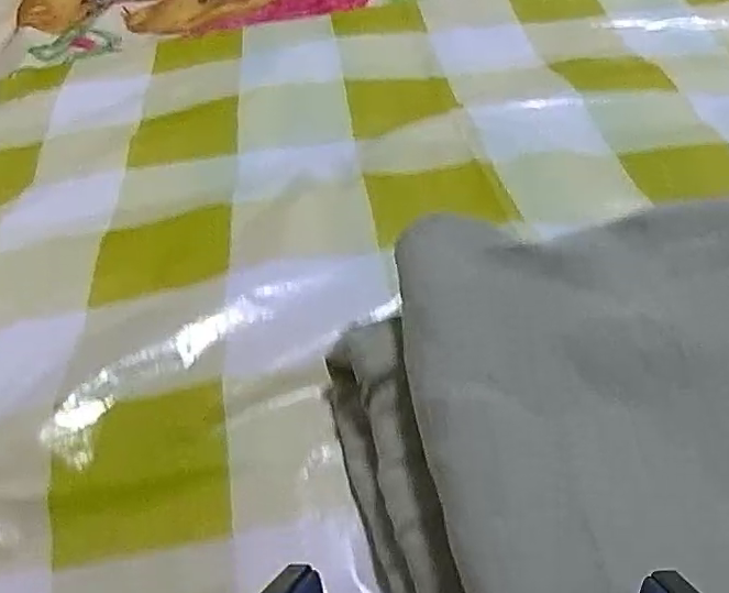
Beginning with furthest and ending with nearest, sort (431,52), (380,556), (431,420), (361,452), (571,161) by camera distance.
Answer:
(431,52), (571,161), (361,452), (380,556), (431,420)

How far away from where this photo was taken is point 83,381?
264 millimetres

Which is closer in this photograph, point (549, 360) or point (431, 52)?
point (549, 360)

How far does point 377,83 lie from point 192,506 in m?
0.279

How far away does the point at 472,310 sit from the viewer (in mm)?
204

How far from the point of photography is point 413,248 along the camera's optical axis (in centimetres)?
22.1

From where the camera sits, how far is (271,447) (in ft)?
0.781

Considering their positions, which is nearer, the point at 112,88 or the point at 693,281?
the point at 693,281

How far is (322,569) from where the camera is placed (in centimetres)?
20.5

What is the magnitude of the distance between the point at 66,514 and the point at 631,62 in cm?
36.9

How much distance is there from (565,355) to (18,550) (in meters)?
0.165

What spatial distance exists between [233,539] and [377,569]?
0.135 ft

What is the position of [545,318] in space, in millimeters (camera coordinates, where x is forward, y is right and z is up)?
(213, 48, -6)

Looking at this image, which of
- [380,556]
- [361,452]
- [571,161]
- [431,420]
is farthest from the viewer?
[571,161]

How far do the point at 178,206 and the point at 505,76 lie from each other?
19.1 centimetres

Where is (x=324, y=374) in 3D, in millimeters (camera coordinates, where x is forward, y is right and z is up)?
(258, -13, -24)

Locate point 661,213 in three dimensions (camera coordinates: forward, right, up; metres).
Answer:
(0.259, 0.097, 0.029)

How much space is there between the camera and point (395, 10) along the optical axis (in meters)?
0.514

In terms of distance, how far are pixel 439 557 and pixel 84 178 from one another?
0.282 meters

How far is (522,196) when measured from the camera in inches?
12.90

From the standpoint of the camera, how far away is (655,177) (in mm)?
337

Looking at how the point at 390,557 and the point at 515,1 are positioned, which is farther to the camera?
the point at 515,1

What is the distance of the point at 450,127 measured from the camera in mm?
384
